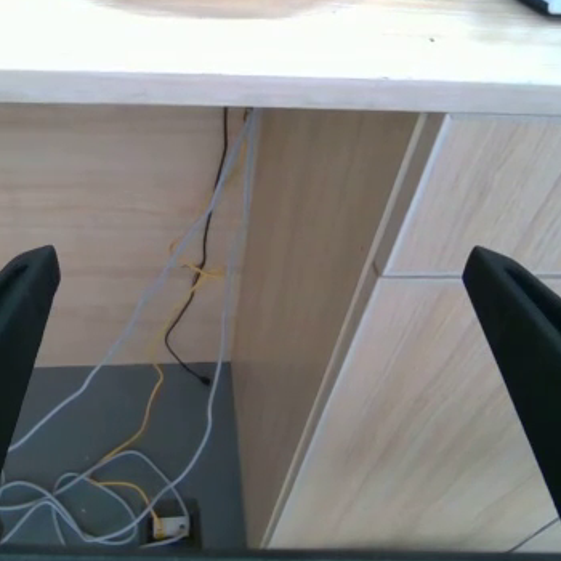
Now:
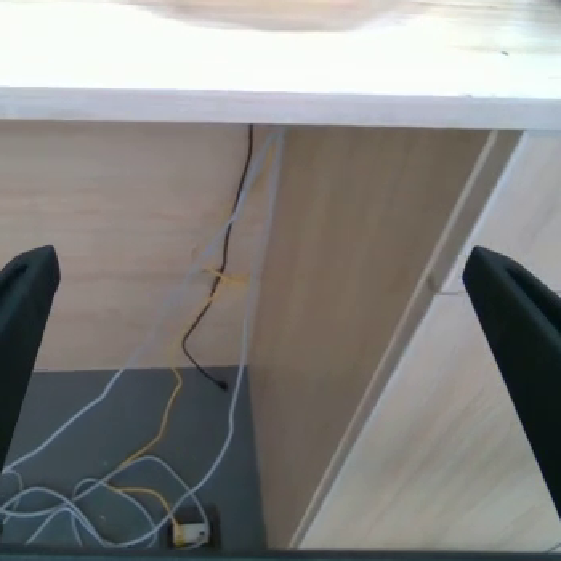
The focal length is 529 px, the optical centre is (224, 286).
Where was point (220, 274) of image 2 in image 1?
[200, 270]
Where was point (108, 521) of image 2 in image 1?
[88, 515]
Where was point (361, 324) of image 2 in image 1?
[322, 313]
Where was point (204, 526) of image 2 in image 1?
[184, 519]
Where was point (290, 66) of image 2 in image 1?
[215, 50]
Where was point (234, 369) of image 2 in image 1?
[215, 364]
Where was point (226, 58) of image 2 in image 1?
[154, 43]
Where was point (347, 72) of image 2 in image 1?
[269, 56]
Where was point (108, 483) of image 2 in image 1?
[89, 477]
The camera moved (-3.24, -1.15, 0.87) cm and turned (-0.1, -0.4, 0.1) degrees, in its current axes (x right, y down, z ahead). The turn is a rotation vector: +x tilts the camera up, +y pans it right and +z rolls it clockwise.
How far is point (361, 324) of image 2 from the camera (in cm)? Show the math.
In image 1: (322, 313)
Lens distortion: small
Without the rotation = (322, 313) rotated by (0.1, 0.4, -0.1) degrees = (326, 312)
Disparity in x = 326 − 361 = -35 px
Pixels from centre = 326 − 224 = 102 px
Depth = (focal length × move right − pixels from centre × move ahead) / disparity = (529 × (-3.24) − 102 × 0.87) / (-35) = (-1713.96 − 88.74) / (-35) = -1802.7 / (-35) = 51.5 cm
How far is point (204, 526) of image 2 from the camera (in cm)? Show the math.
In image 1: (184, 519)
Lens distortion: small
Without the rotation = (184, 519) rotated by (0.1, 0.4, -0.1) degrees = (188, 518)
Disparity in x = 188 − 204 = -16 px
Pixels from centre = 188 − 224 = -36 px
Depth = (focal length × move right − pixels from centre × move ahead) / disparity = (529 × (-3.24) − (-36) × 0.87) / (-16) = (-1713.96 − (-31.32)) / (-16) = -1682.64 / (-16) = 105.2 cm
